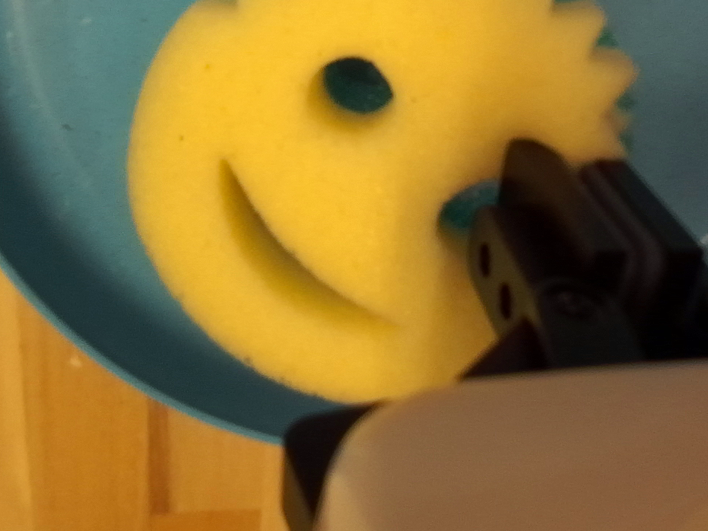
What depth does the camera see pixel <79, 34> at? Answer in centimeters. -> About 17.7 cm.
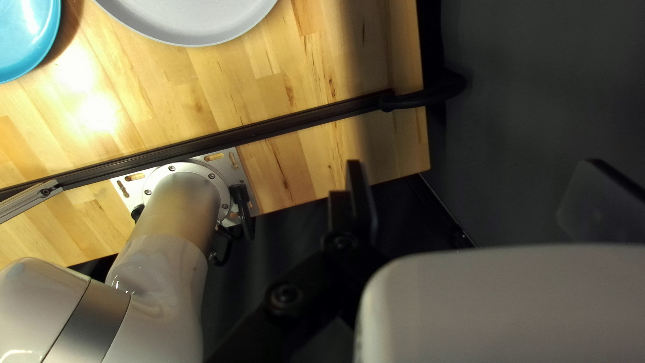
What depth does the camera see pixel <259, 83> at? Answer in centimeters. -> About 47.8 cm.
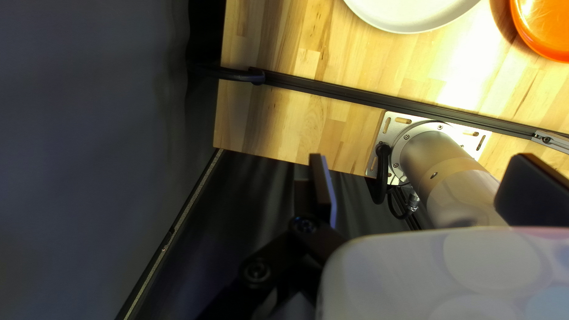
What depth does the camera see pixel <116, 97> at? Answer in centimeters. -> About 42.4 cm.
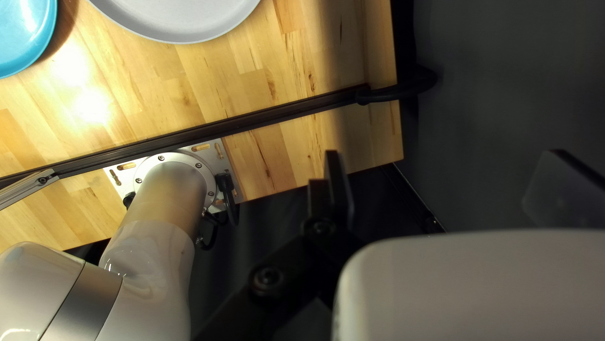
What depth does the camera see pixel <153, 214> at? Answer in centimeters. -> About 39.4 cm.
